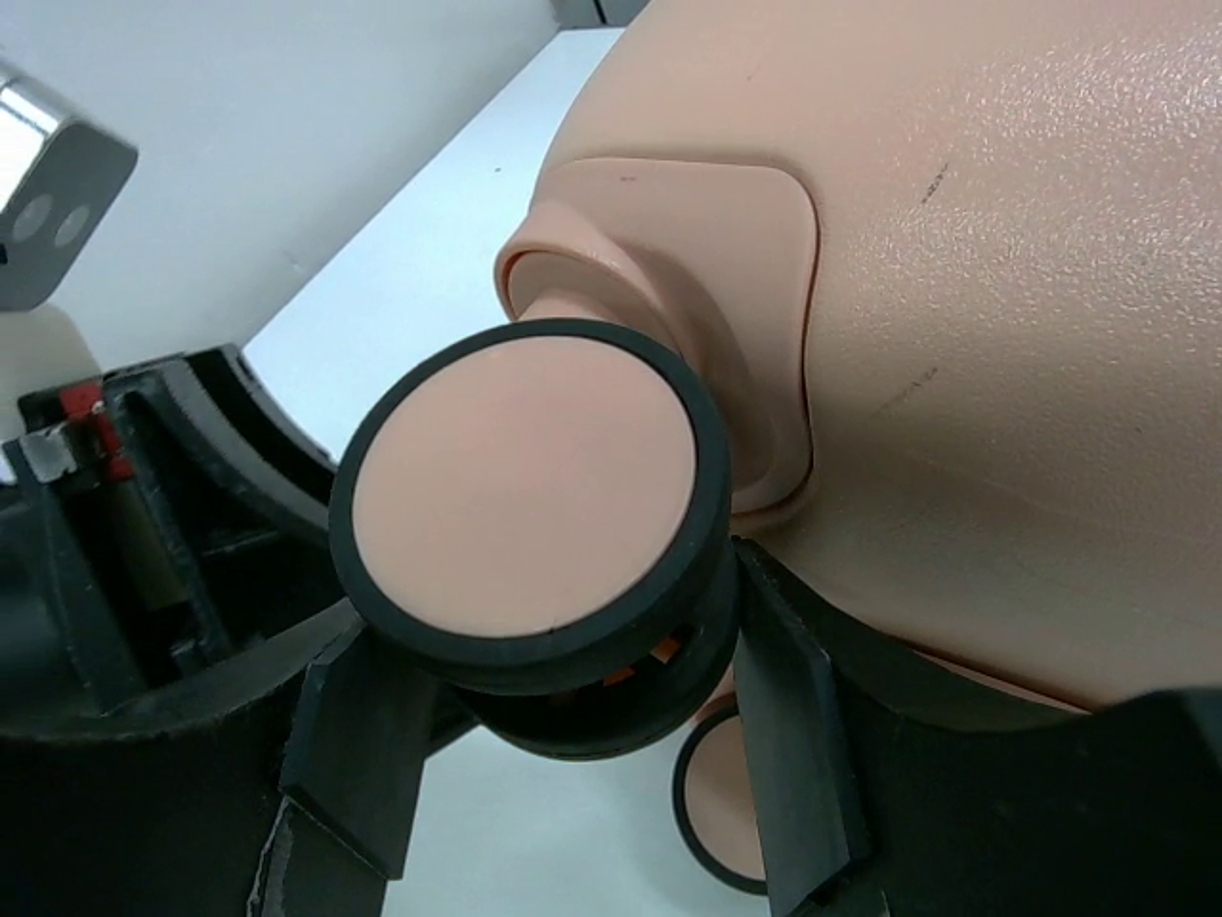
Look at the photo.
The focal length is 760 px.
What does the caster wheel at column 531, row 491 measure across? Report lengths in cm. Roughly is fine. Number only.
5
